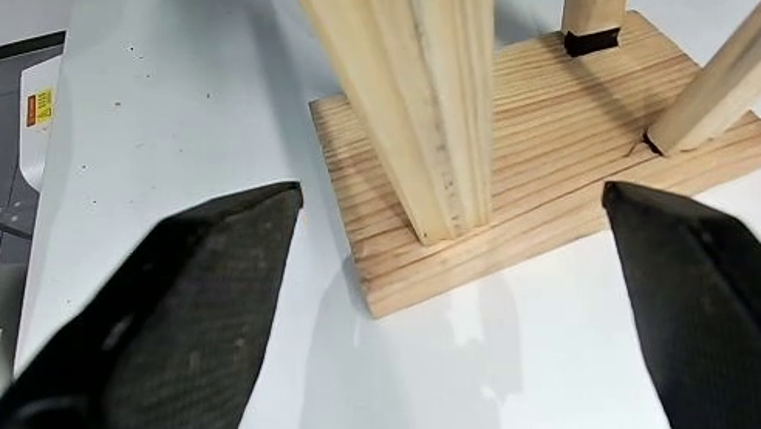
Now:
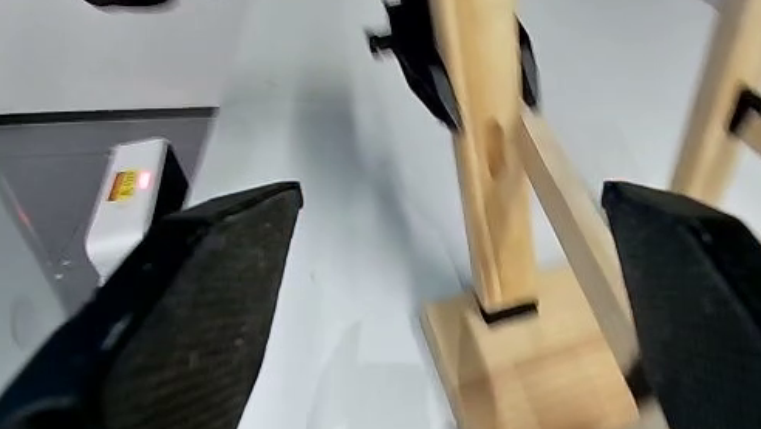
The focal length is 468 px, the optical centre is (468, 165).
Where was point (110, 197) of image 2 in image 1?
[29, 122]
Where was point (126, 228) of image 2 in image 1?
[54, 147]
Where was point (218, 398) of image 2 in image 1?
on the gripper
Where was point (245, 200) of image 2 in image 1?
on the gripper
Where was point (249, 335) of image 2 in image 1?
on the gripper
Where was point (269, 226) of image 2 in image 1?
on the gripper
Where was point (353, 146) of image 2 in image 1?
out of view
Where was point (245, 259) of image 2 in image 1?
on the gripper
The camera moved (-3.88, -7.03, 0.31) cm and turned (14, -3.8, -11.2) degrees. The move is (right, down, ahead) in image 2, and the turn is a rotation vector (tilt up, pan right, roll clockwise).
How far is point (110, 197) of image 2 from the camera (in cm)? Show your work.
Same point in image 1: (29, 122)
Lens distortion: small
Corrected for the turn = (29, 122) rotated by (-14, 3.8, 11.2) degrees = (94, 159)
Parallax in y = 159 - 197 = -38 px
Pixels from centre = 159 - 165 = -6 px
Depth = (focal length · move down - pixels from centre · move ahead) / parallax = (468 · (-7.03) - (-6) · 0.31) / (-38) = (-3290.04 - (-1.86)) / (-38) = -3288.18 / (-38) = 86.5 cm
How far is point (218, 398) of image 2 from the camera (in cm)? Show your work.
Same point in image 1: it moves with the camera, so can't triangulate
Estimated depth ≈ 7.0 cm
